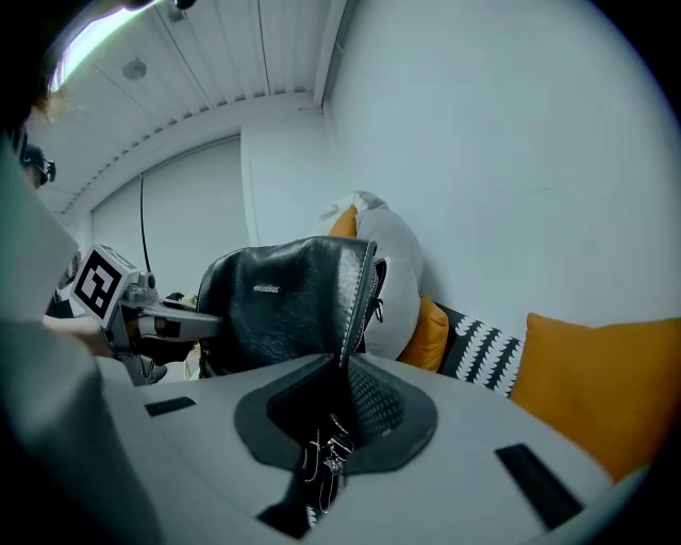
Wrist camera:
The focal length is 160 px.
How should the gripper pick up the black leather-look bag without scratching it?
Grip it gently by an edge or strap and avoid dragging its smooth surface against anything hard.
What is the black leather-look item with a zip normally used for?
Carrying personal belongings
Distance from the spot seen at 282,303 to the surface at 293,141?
200.2 cm
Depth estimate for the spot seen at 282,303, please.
13.8 cm
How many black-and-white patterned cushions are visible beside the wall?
One
